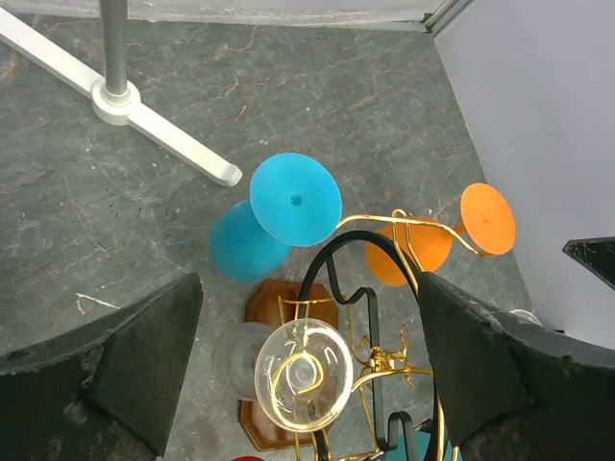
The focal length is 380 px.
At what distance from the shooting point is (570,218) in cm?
70.3

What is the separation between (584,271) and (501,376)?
78.5 cm

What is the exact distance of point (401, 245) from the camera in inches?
13.73

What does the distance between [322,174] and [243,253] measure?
0.375 feet

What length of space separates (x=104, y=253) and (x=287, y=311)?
9.45 inches

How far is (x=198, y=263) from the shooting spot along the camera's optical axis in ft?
1.625

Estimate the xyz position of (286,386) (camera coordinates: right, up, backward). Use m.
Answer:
(-0.017, -0.100, -0.237)

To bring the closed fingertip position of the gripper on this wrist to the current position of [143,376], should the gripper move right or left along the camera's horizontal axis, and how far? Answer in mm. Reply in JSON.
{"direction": "left", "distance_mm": 42}

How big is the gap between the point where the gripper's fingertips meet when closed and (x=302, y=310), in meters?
0.364

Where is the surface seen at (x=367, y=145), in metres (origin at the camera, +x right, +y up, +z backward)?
(0.096, 0.150, -0.666)

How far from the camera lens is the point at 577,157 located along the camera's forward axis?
672 millimetres

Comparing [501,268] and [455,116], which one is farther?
[455,116]

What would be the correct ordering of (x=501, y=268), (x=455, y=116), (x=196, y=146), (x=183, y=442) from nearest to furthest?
(x=183, y=442), (x=196, y=146), (x=501, y=268), (x=455, y=116)

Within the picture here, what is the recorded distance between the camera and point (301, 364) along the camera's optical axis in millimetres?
243

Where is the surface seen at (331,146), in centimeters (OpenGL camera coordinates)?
(2.9, 14.0, -63.2)

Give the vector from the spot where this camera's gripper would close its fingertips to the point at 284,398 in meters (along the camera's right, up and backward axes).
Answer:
(-0.016, -0.087, -0.086)

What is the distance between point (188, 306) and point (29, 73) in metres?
0.502

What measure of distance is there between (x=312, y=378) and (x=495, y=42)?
0.791 metres

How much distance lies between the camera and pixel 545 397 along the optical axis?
67 millimetres

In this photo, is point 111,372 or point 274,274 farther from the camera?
point 274,274

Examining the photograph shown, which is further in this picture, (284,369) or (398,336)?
(398,336)

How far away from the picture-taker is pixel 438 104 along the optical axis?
77.7 centimetres

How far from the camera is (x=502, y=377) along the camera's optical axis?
0.082 meters

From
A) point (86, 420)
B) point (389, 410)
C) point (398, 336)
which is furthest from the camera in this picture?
point (398, 336)

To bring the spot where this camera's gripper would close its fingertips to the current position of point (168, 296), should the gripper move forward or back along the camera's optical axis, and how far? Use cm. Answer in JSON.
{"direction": "back", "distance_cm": 3.3}

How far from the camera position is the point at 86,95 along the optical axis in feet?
1.565

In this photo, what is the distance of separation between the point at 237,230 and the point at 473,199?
233mm
